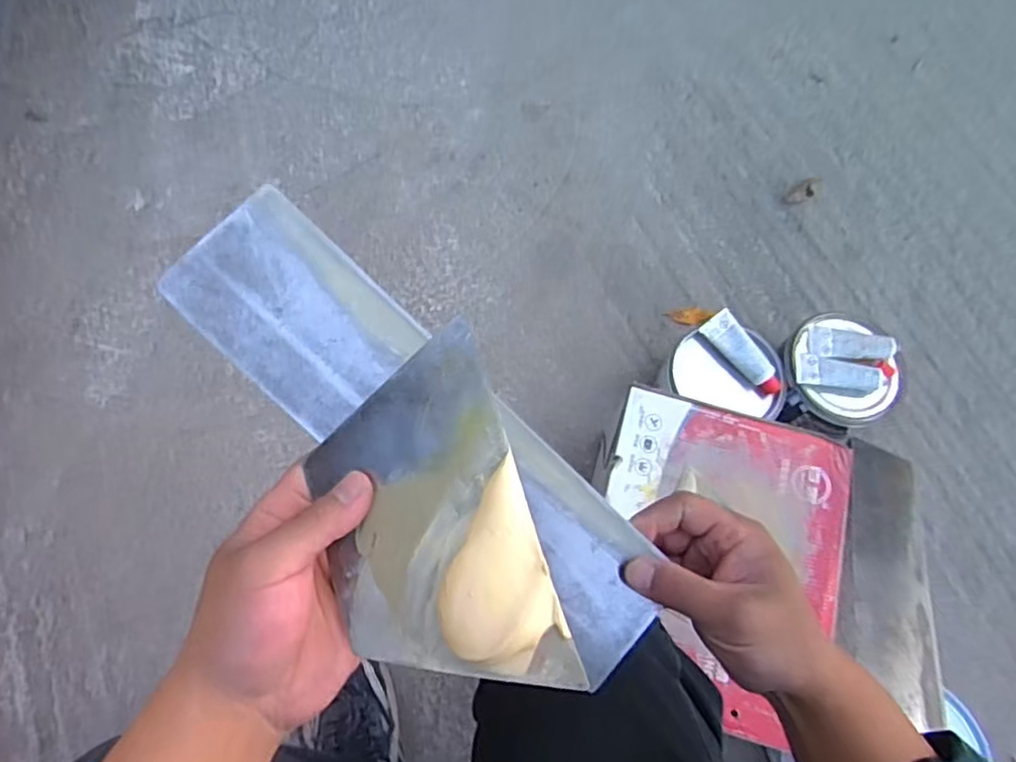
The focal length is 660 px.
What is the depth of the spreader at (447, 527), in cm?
31.7
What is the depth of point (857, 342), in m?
0.826
